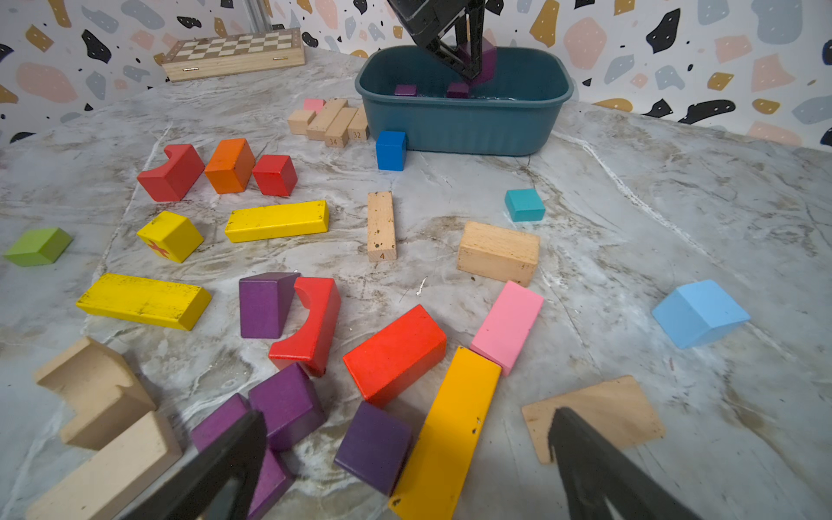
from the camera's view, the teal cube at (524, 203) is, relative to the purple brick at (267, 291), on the right.
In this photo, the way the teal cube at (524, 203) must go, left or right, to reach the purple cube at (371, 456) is left.
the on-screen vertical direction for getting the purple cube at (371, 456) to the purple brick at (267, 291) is up
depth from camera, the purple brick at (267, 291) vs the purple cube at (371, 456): farther
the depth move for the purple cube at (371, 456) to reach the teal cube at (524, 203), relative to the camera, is farther
